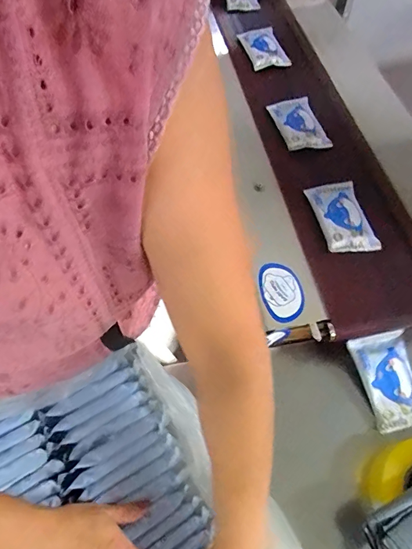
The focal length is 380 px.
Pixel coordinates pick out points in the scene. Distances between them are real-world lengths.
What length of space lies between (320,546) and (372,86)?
37.14 inches

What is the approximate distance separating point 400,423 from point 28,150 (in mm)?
611

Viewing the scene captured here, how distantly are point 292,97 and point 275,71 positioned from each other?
0.261 ft

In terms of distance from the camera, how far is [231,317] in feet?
0.96

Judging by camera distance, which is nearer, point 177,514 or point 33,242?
point 33,242

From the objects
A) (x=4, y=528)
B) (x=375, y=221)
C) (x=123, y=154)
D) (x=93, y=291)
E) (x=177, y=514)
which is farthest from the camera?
(x=375, y=221)

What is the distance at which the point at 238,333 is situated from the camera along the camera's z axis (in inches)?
11.65

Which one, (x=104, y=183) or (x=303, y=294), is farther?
(x=303, y=294)

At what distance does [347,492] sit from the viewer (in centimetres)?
56.9

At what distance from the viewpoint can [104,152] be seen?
7.97 inches

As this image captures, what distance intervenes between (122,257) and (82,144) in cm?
9.7

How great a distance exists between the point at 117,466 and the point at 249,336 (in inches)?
12.22

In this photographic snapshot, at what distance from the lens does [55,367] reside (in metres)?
0.44

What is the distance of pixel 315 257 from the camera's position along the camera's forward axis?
0.66m

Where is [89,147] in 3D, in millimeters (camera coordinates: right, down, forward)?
(-61, -66, 200)

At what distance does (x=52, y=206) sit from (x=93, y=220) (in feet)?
0.10

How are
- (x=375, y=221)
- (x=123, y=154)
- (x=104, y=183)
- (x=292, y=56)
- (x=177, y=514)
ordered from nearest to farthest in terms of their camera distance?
(x=123, y=154) < (x=104, y=183) < (x=177, y=514) < (x=375, y=221) < (x=292, y=56)

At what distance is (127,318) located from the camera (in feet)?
1.56

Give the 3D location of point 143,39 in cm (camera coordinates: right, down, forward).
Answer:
(-2.8, -10.5, 17.1)

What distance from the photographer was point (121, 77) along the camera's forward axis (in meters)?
0.18

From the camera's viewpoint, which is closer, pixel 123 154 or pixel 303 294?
pixel 123 154

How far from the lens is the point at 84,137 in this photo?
19.6 cm

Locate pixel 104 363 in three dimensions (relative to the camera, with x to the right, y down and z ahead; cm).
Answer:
(-13.5, 11.8, 51.0)
